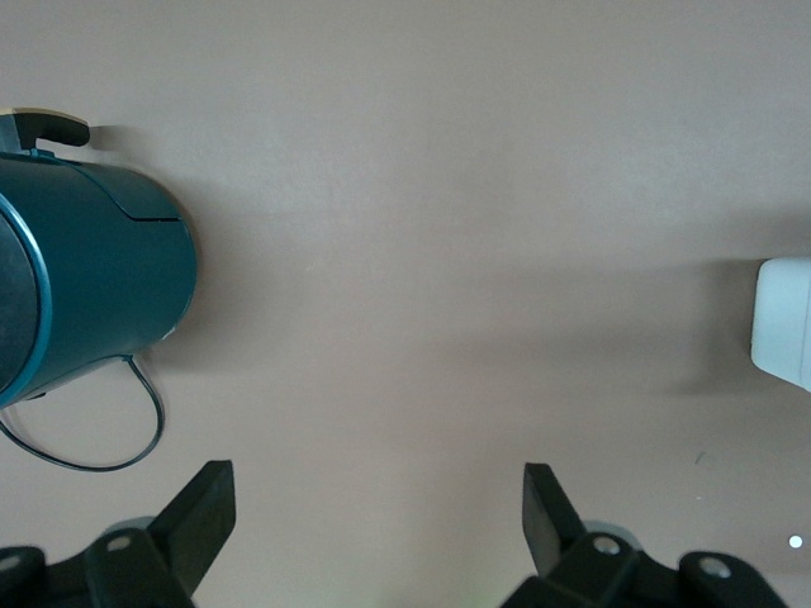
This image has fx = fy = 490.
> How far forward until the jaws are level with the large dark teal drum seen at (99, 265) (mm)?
Estimated 262 mm.
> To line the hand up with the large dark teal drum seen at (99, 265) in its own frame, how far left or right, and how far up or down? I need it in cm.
Shift 25.7 cm to the left and 7.7 cm up.
